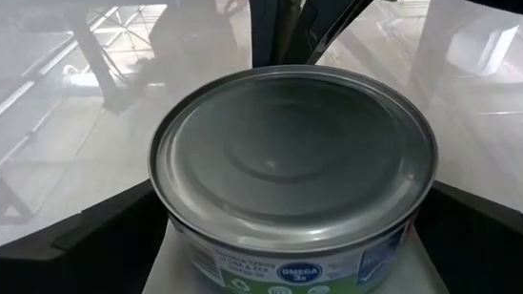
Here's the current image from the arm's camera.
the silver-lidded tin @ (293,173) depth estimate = 8.6 cm.
